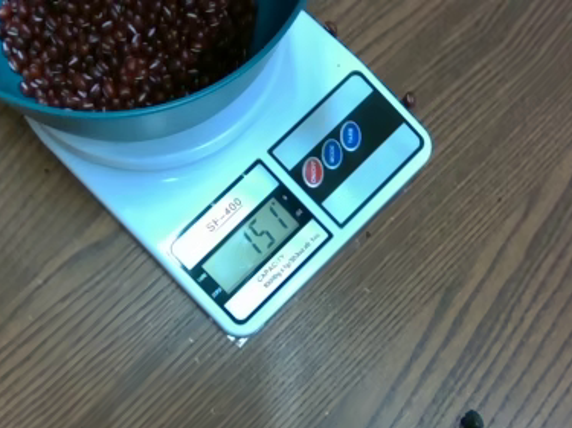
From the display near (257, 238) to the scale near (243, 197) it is 2.2 cm.
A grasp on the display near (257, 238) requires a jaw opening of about 2.1 cm.
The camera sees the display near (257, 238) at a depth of 25.4 cm.
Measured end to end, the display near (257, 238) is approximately 5.2 cm.
